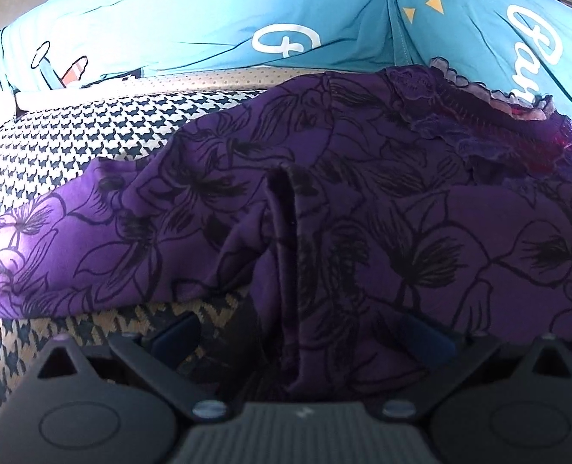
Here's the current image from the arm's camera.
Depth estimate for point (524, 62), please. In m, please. 0.246 m, roughly.
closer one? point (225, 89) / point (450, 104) Point (450, 104) is closest.
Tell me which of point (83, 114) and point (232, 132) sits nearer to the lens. Point (232, 132).
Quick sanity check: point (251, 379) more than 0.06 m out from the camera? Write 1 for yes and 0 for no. 1
